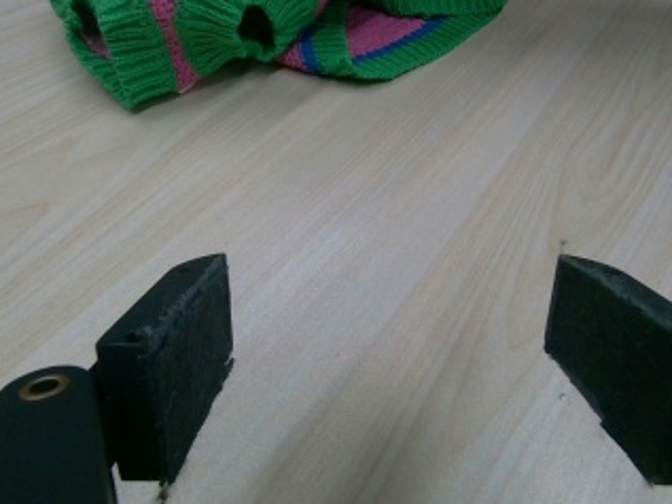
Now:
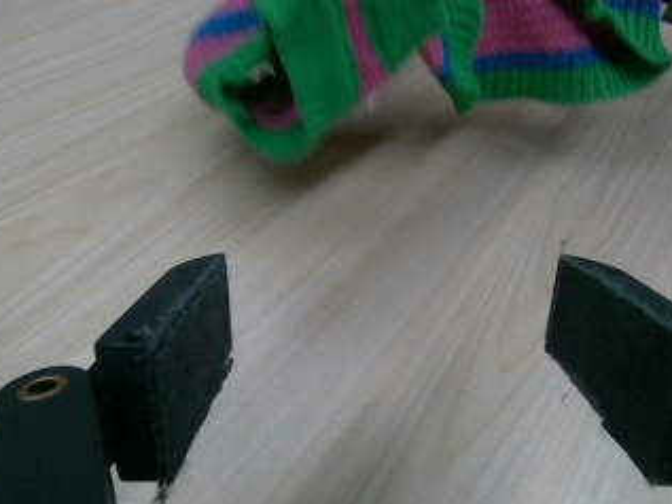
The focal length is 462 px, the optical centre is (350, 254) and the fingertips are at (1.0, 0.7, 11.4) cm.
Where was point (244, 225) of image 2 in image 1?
[225, 194]
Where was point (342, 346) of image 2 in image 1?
[336, 327]
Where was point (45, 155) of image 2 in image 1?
[0, 123]
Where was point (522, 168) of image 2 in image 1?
[529, 123]
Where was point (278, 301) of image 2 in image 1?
[264, 279]
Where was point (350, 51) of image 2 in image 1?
out of view
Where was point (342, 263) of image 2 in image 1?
[334, 234]
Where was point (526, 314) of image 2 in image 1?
[537, 286]
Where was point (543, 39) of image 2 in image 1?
out of view
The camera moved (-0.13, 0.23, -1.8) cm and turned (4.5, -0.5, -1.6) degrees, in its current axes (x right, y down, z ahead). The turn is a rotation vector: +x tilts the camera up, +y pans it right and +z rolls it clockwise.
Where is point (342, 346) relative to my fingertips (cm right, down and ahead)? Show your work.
Match in image 1: (336, 327)
Lens distortion: small
With the camera's turn undone = (336, 327) rotated by (-4.5, 0.5, 1.6) degrees = (337, 364)
Shift in y = 364 − 346 = 18 px
Pixels from centre = 364 − 254 = 110 px
Depth = (focal length × move down − pixels from centre × move ahead) ÷ shift = (462 × 0.23 − 110 × (-1.8)) ÷ 18 = (106.26 − (-198)) ÷ 18 = 304.26 ÷ 18 = 16.9 cm
Right of the camera = (x − centre x) × depth ÷ focal length = (342 − 350) × 16.9 ÷ 462 = -0.3 cm
Down from the camera = (y − centre y) × depth ÷ focal length = (346 − 254) × 16.9 ÷ 462 = 3.4 cm
From the fingertips = (right, down, depth) − fingertips = (-0.3, 3.4, 16.9) − (1.0, 0.7, 11.4) = (-1.3, 2.7, 5.5) cm
If I closed now, would that point be between the fingertips? no
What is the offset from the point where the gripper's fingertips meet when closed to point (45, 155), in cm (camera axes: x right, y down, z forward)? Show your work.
Match in image 1: (0, 123)
Lens distortion: small
With the camera's turn undone = (0, 123) rotated by (-4.5, 0.5, 1.6) degrees = (16, 153)
Shift in x = 16 − 45 = -29 px
Pixels from centre = 16 − 350 = -334 px
Depth = (focal length × move right − pixels from centre × move ahead) ÷ shift = (462 × (-0.13) − (-334) × (-1.8)) ÷ (-29) = (-60.06 − 601.2) ÷ (-29) = -661.26 ÷ (-29) = 22.8 cm
Right of the camera = (x − centre x) × depth ÷ focal length = (45 − 350) × 22.8 ÷ 462 = -15.1 cm
Down from the camera = (y − centre y) × depth ÷ focal length = (155 − 254) × 22.8 ÷ 462 = -4.9 cm
From the fingertips = (right, down, depth) − fingertips = (-15.1, -4.9, 22.8) − (1.0, 0.7, 11.4) = (-16.1, -5.6, 11.4) cm
If I closed now, would that point be between the fingertips? no
